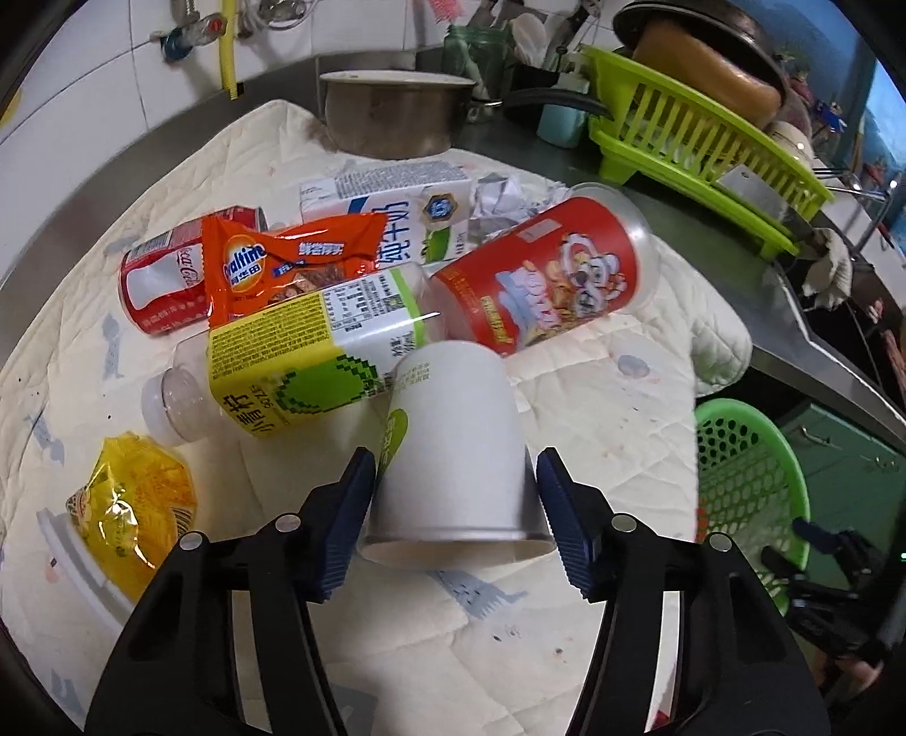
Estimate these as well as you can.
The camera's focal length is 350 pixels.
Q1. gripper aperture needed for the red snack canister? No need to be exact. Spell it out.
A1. Sixty-two millimetres.

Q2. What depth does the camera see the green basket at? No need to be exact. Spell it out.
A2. Three hundred eighteen millimetres.

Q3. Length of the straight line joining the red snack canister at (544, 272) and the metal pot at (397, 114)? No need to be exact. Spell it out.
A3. Two hundred seventy millimetres.

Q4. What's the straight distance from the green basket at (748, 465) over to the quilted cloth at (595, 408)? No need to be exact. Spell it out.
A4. Three hundred thirty-five millimetres.

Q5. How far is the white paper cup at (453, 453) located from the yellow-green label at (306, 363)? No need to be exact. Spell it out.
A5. Seventy-four millimetres.

